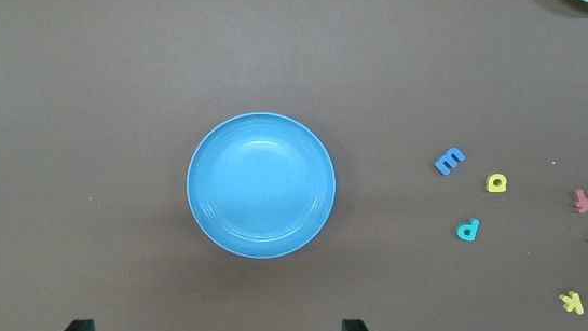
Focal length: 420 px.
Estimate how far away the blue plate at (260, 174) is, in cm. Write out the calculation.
Actual size ~ 19.6 cm
Edge pixels: (187, 185), (334, 185)
Size in the image = 334 - 187 = 147 px
Distance from the camera = focal length * actual size / size in the image = 420 * 19.6 / 147 = 56.0 cm
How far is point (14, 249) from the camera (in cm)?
60.4
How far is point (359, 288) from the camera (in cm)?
59.3
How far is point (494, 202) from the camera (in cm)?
57.0
